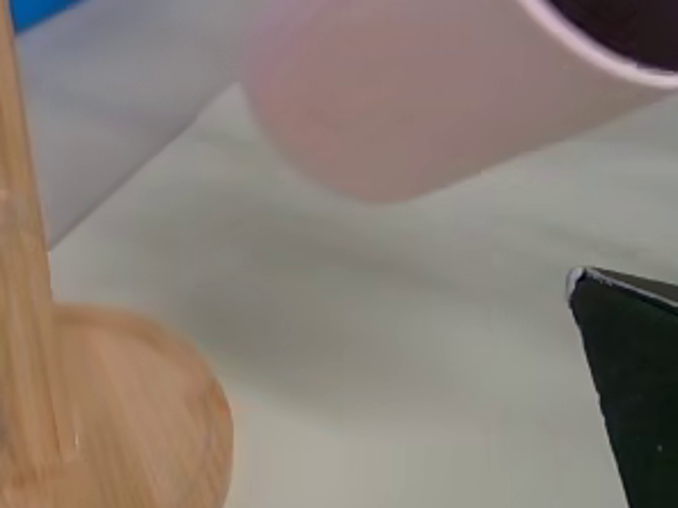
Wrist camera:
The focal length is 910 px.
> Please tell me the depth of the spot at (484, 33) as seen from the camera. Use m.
It's roughly 0.173 m from the lens.
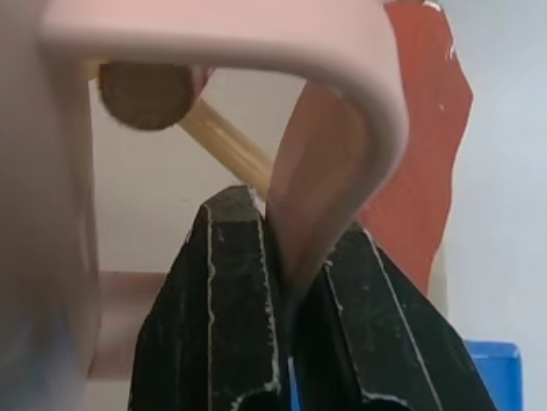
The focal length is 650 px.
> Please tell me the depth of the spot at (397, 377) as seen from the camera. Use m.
It's roughly 0.062 m from the lens.
